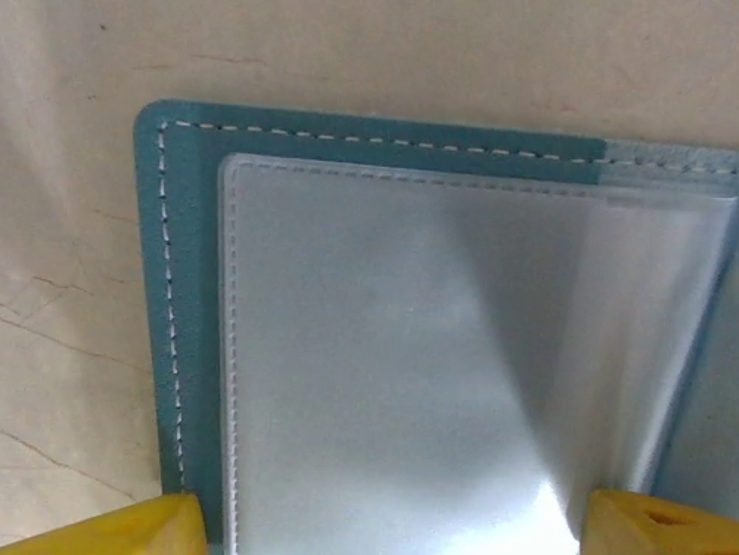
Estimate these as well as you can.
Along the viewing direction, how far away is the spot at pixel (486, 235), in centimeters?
7.8 centimeters.

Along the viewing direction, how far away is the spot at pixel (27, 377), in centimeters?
9.7 centimeters.

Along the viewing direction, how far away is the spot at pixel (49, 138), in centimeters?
8.2 centimeters.

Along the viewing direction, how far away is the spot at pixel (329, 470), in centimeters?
9.0 centimeters.

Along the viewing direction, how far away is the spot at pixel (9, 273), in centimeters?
9.0 centimeters.

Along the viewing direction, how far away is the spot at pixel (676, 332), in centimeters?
7.9 centimeters.

